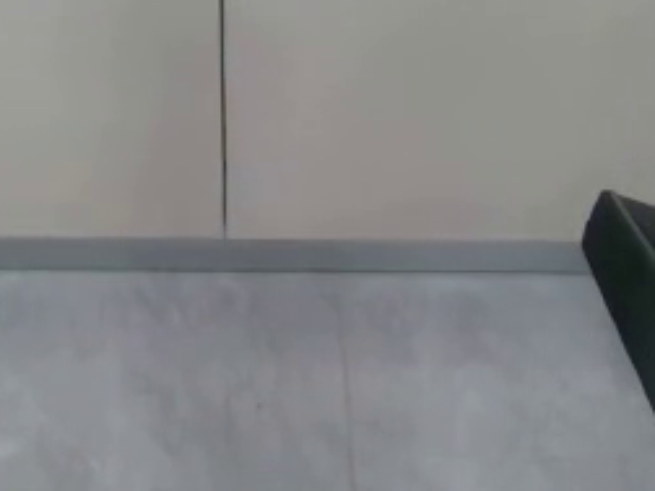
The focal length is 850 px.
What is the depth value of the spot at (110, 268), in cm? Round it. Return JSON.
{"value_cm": 100}

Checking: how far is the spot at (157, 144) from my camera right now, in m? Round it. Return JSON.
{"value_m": 0.79}

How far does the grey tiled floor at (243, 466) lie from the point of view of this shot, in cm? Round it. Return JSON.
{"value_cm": 86}

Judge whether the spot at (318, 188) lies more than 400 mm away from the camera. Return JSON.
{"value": true}

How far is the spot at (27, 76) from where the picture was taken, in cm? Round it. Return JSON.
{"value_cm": 72}

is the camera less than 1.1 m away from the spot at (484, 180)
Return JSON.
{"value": true}

